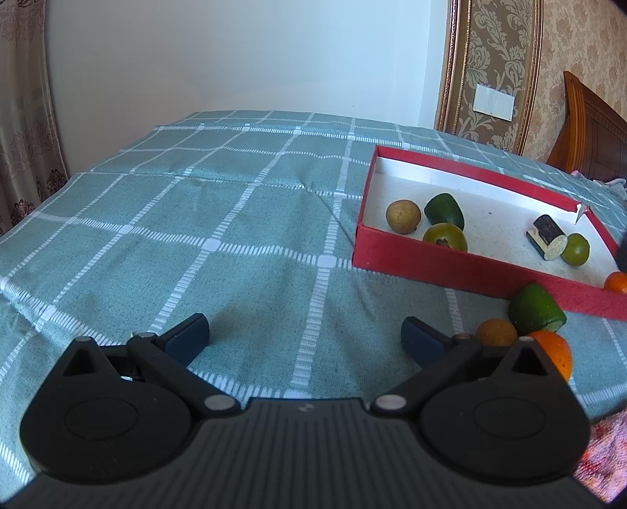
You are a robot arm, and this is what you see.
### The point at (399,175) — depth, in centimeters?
32.7 cm from the camera.

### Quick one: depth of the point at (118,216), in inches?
Somewhere near 9.5 in.

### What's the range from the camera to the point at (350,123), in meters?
0.542 m from the camera.

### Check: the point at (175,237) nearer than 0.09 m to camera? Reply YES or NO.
NO.

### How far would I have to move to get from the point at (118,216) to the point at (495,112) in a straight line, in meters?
I'd say 1.003 m.

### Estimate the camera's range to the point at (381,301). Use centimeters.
That's 17.5 cm.

